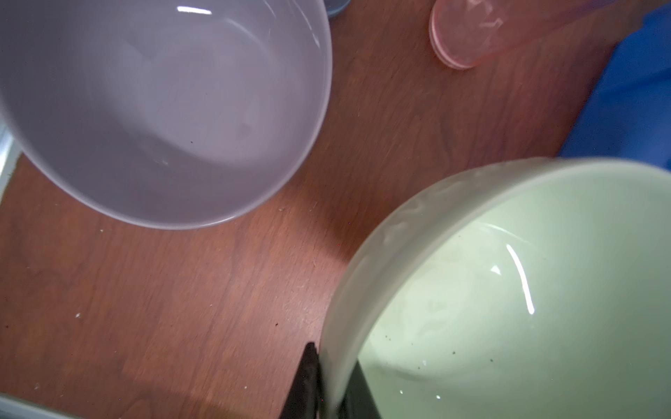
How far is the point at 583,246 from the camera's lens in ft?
0.349

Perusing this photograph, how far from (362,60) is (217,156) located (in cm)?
13.4

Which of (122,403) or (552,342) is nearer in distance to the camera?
(552,342)

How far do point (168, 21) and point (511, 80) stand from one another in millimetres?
273

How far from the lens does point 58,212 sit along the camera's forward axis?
172 millimetres

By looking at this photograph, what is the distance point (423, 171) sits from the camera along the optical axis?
206mm

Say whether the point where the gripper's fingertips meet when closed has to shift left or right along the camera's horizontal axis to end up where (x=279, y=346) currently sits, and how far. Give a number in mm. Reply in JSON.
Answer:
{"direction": "left", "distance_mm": 44}

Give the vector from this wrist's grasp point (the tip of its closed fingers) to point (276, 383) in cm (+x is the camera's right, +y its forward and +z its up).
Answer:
(-4.8, 12.2, -9.2)

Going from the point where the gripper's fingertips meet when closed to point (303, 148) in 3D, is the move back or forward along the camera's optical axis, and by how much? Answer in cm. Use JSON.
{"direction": "forward", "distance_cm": 3.5}

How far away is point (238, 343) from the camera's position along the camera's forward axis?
0.206 m

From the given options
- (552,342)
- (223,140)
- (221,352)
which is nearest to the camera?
(552,342)

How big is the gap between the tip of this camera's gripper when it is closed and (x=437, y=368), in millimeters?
80

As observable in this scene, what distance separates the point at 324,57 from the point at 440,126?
0.411 feet

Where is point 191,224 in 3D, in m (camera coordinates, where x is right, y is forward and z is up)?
(-0.070, 0.120, -0.003)

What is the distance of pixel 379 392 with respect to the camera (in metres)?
0.122

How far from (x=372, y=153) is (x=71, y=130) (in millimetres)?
190

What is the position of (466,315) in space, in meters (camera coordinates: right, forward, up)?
(0.078, 0.134, -0.052)

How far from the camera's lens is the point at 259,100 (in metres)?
0.179

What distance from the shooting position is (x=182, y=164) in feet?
0.583

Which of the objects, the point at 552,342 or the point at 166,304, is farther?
the point at 166,304

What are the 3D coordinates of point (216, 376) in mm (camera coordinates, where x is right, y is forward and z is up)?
(-100, 207, -131)

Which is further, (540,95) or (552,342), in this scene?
(540,95)

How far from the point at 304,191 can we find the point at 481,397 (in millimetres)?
166

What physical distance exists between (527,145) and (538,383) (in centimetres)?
18.6

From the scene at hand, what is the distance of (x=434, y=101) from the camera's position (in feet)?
0.652

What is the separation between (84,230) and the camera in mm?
176

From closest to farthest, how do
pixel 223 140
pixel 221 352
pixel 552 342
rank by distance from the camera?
1. pixel 552 342
2. pixel 223 140
3. pixel 221 352
